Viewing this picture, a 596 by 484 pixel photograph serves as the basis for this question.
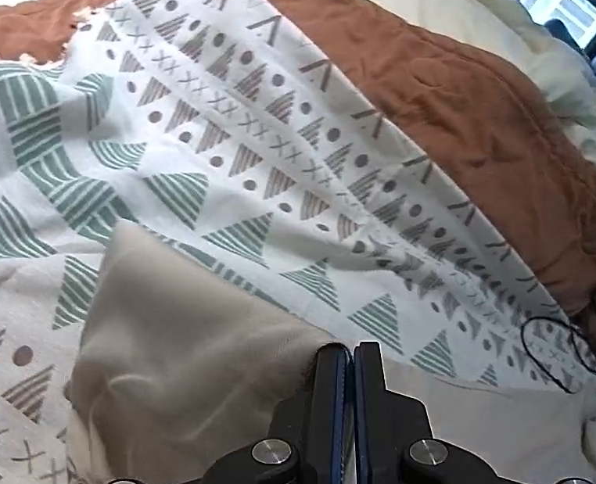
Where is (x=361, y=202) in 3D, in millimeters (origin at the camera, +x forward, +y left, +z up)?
(564, -75, 46)

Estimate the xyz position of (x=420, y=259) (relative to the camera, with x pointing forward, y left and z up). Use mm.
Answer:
(554, -143, -21)

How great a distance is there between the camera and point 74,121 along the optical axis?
404mm

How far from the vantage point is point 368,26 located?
0.611 metres

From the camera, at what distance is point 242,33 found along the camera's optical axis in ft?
1.695

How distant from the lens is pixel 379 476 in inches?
2.84

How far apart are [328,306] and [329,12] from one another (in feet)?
1.326

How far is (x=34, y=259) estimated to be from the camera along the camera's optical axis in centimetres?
34.1

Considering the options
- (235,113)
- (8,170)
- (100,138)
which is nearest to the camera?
(8,170)

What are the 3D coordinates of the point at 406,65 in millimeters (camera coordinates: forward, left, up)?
(590, -139, 232)

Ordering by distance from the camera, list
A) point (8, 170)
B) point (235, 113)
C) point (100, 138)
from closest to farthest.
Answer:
point (8, 170) < point (100, 138) < point (235, 113)

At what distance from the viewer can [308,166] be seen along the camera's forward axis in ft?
1.714

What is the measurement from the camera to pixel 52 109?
0.374m

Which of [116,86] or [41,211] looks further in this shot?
[116,86]

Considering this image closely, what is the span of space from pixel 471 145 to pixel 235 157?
0.975 ft

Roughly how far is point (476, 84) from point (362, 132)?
18.2 cm

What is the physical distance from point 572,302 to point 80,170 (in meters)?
0.706

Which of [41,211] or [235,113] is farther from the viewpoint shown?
[235,113]

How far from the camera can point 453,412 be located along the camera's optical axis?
444 mm

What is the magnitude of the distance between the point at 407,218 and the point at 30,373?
44.5cm

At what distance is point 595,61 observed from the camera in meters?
1.936

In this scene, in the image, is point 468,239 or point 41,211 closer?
point 41,211

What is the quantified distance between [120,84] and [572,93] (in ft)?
2.040
